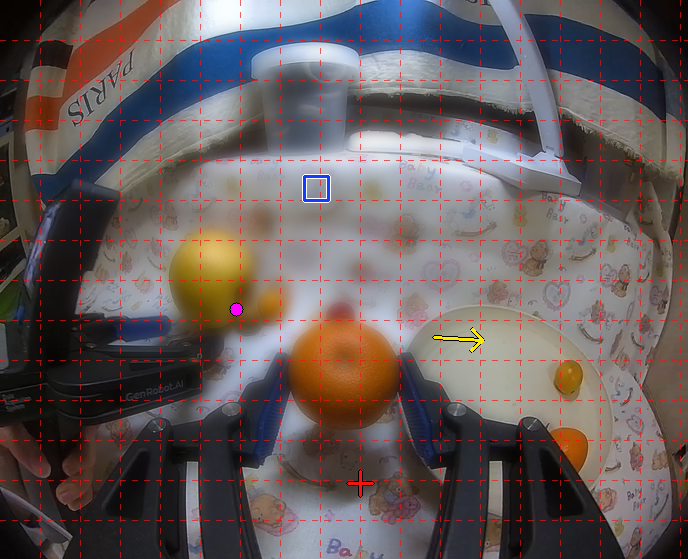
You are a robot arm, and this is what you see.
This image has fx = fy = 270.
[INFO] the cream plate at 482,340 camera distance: 22 centimetres
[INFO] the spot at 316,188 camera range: 21 centimetres
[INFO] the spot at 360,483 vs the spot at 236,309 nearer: the spot at 360,483
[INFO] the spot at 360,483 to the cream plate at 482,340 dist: 16 centimetres
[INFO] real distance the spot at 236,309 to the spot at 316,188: 13 centimetres
